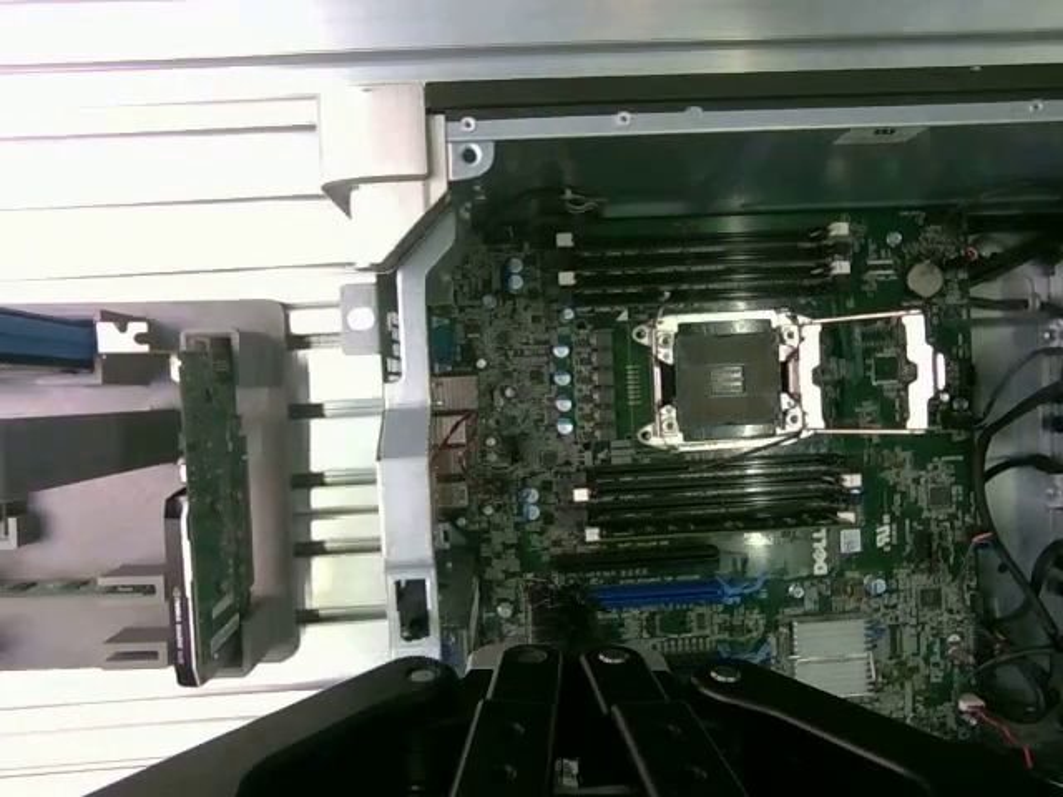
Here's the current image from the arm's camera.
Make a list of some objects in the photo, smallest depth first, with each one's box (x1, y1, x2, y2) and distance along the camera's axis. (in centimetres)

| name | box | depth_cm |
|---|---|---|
| blue plastic part | [0, 309, 98, 370] | 28.7 |
| black cable | [478, 184, 593, 231] | 30.4 |
| green motherboard | [166, 334, 254, 686] | 30.8 |
| black cable | [972, 382, 1063, 651] | 32.4 |
| blue plastic part | [429, 317, 457, 372] | 35.1 |
| blue plastic part | [591, 576, 766, 609] | 36.1 |
| green motherboard | [429, 211, 975, 736] | 36.2 |
| blue plastic part | [716, 641, 772, 664] | 36.3 |
| black cable | [992, 658, 1058, 724] | 36.4 |
| black cable | [970, 234, 1058, 286] | 37.7 |
| black cable | [985, 453, 1063, 483] | 38.1 |

